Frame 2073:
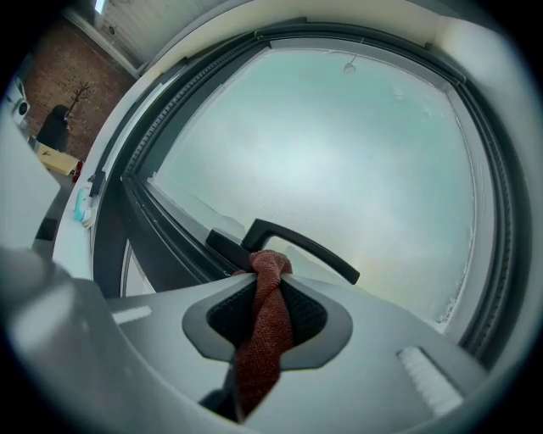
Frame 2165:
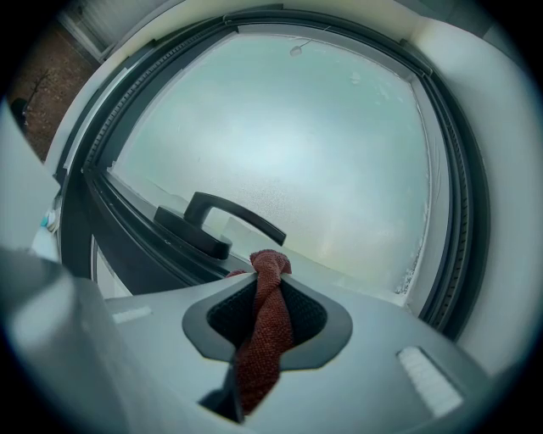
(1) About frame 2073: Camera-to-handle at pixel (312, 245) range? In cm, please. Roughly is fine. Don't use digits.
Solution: Twelve centimetres
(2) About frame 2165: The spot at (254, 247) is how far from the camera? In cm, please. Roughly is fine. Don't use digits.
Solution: Seventeen centimetres
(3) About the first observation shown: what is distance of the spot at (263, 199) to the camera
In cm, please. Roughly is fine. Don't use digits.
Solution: Nineteen centimetres
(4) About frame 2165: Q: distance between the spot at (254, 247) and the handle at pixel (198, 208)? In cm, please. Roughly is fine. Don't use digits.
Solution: Nine centimetres
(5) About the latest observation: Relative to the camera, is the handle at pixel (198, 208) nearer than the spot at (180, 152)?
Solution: Yes
